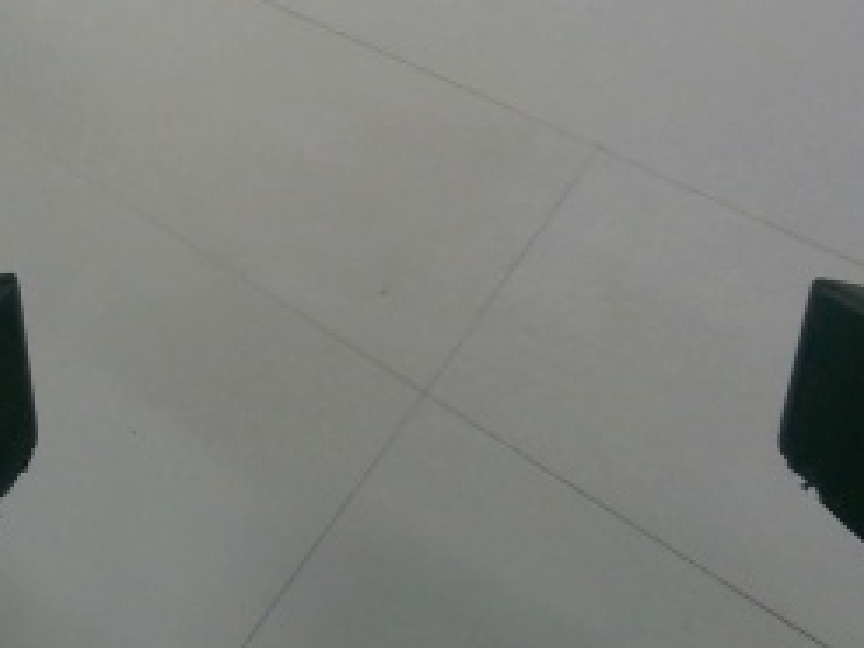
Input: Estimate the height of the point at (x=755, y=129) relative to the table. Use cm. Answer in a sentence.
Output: Relative to the table, the height of the point at (x=755, y=129) is 0.0 centimetres.
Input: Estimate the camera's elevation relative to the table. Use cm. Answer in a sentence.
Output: The camera is 18.2 centimetres above the table.
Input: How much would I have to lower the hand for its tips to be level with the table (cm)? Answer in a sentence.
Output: The fingertips are 8.2 centimetres off the table.
